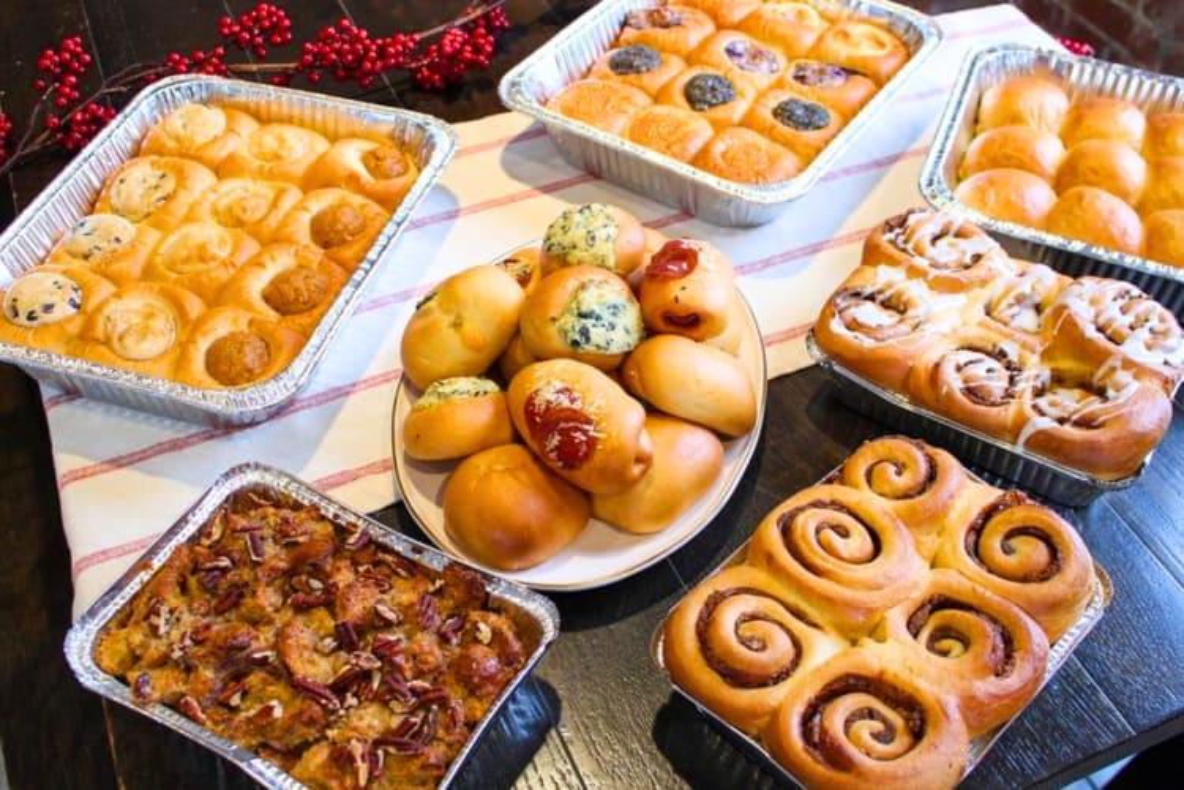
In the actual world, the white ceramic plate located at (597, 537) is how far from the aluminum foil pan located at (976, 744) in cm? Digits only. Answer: 24.9
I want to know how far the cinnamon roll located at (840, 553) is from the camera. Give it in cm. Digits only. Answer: 80.0
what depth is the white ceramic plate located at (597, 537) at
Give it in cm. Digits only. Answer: 86.5
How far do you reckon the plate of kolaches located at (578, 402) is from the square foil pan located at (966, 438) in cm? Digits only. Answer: 25.3
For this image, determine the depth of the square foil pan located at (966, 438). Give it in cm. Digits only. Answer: 89.3
